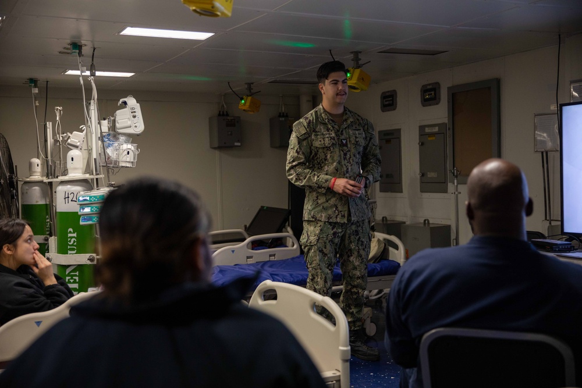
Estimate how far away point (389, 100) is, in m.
6.953
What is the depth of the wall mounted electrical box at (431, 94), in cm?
630.9
